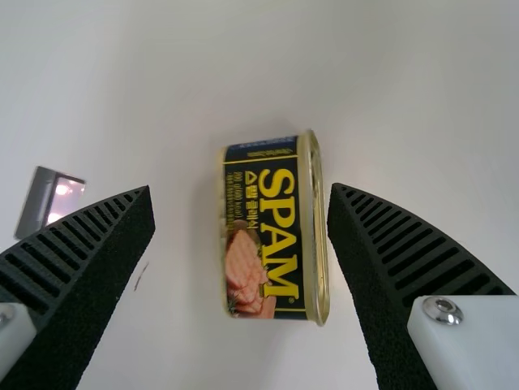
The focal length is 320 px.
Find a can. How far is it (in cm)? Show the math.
Position in the image: (272, 233)
Edge pixels: (266, 140), (277, 317)
Span in pixels = sqrt((277 - 266)^2 + (317 - 140)^2) = 177 px
Physical span ≈ 9.0 cm
Distance = focal length * physical span / span in pixels = 320 * 9.0 / 177 = 16.3 cm
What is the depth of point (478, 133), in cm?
19.6
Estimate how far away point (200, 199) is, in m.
0.23
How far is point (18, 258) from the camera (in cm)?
8.5
